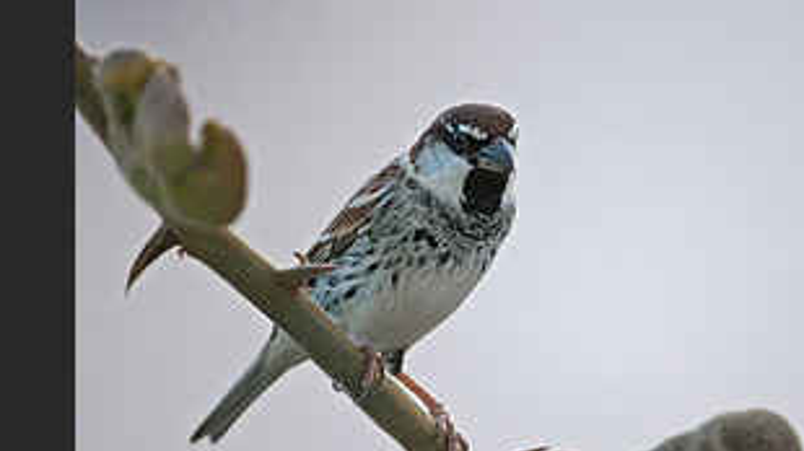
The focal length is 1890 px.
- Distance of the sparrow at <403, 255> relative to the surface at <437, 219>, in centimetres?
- 1.8 centimetres
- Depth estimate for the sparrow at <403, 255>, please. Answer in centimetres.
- 59.0 centimetres
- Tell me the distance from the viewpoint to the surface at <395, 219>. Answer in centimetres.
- 60.0 centimetres
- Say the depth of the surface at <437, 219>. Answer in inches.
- 22.9 inches
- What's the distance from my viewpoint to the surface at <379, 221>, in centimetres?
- 60.6 centimetres
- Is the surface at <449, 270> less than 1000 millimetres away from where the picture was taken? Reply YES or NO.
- YES
